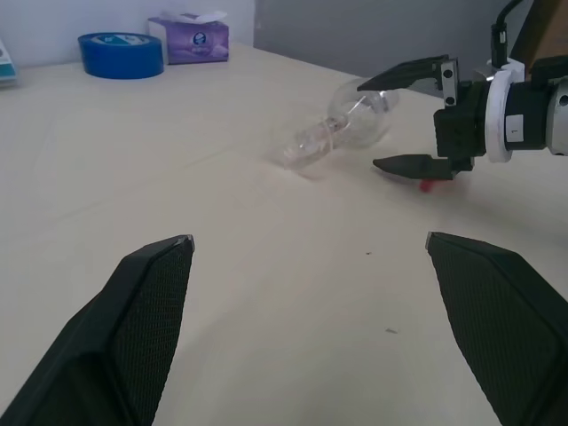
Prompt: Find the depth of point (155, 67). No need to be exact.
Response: 559 millimeters

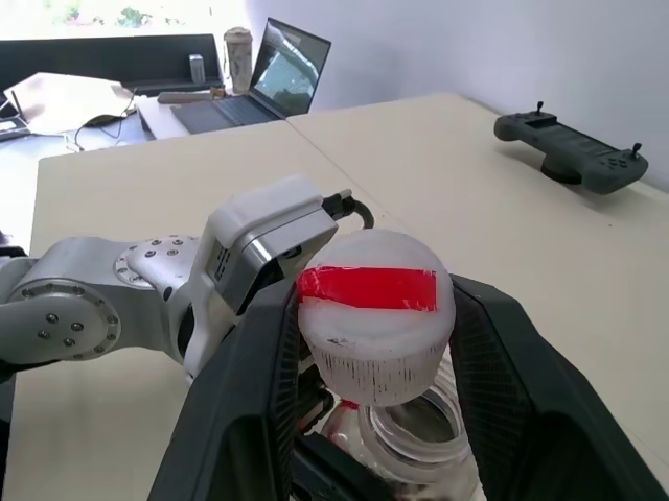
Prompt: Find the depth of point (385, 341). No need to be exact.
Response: 80 millimeters

